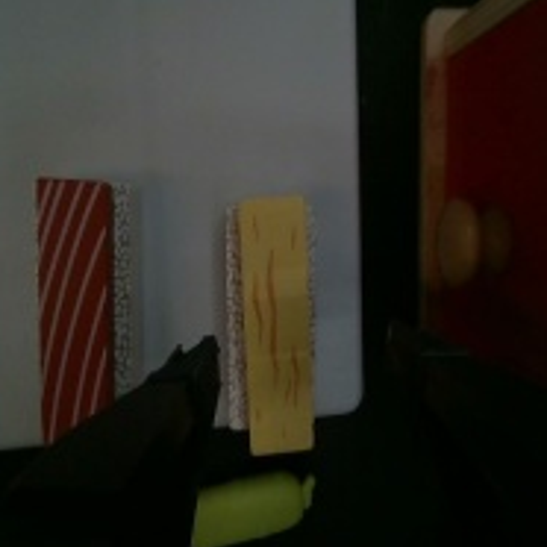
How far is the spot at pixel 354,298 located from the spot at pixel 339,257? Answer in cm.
1.6 cm.
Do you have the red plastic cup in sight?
No.
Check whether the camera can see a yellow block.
Yes.
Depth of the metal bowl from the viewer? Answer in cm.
Not in the image.
